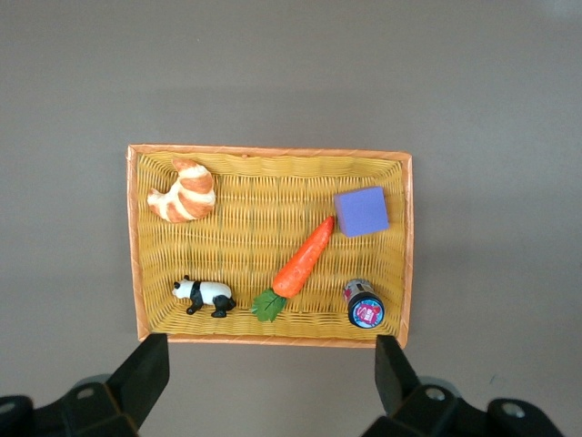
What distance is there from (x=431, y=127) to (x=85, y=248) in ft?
1.893

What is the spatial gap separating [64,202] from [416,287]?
576 millimetres

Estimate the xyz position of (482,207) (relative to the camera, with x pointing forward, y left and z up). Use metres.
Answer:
(0.555, -0.299, 0.024)

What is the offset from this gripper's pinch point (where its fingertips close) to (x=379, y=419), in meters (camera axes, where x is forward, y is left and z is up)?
(-0.076, -0.032, 0.013)

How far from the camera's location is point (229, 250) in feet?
1.825

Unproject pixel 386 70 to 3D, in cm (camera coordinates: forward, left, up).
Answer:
(53.3, -14.1, 23.0)

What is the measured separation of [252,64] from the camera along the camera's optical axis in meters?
0.530

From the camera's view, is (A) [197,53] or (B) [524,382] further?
(B) [524,382]

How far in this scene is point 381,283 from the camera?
546mm

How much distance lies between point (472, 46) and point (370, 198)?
29.0 centimetres

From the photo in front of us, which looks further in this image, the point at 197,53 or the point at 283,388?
the point at 283,388

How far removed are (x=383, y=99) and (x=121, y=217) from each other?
447mm

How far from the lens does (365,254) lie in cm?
55.4

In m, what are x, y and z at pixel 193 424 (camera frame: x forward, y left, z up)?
(0.592, 0.171, -0.342)

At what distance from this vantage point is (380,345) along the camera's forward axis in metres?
0.139

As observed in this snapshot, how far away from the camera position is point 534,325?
57.7cm

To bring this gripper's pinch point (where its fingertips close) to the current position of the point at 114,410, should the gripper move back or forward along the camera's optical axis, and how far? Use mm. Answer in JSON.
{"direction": "back", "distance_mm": 64}

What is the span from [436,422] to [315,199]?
46.4 cm

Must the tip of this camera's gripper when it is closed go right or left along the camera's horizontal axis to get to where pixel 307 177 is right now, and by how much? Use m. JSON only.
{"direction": "right", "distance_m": 0.032}

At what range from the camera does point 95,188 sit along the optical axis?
548 millimetres

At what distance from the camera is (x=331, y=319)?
0.552 metres

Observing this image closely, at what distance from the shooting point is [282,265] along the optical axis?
1.833 ft

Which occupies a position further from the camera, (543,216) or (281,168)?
(543,216)

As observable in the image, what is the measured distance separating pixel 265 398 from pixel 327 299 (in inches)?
7.93

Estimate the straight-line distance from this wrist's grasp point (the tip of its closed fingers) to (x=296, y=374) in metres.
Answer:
0.461
